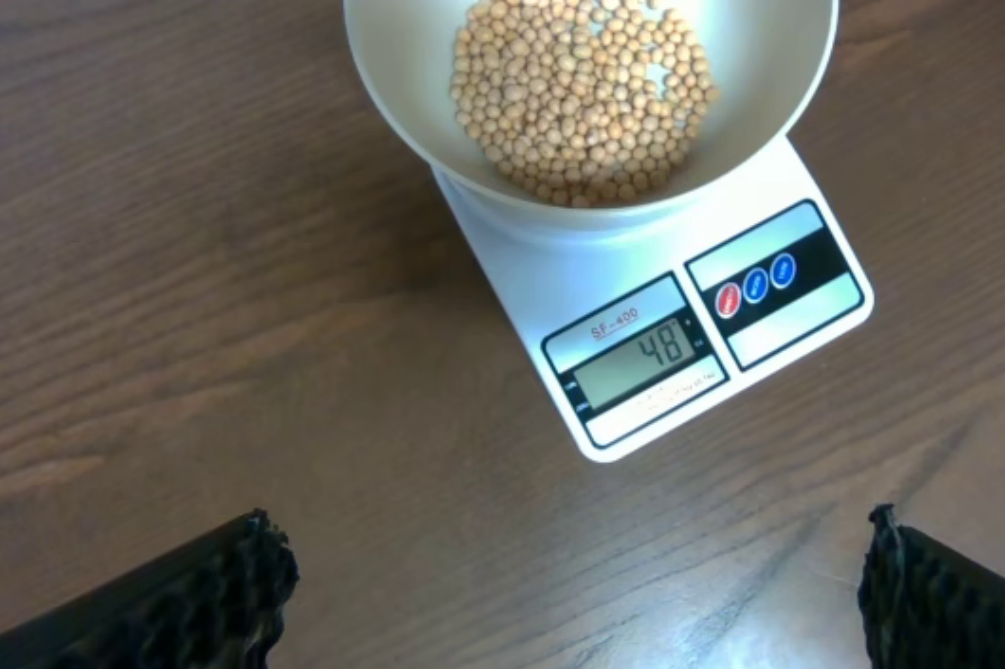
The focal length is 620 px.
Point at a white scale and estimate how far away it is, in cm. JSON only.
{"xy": [662, 311], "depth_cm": 27.3}
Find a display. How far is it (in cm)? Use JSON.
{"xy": [658, 349], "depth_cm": 27.3}
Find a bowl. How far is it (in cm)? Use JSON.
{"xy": [763, 36], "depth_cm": 24.0}
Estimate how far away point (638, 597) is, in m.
0.272
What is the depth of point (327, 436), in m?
0.284
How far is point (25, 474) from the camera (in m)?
0.281
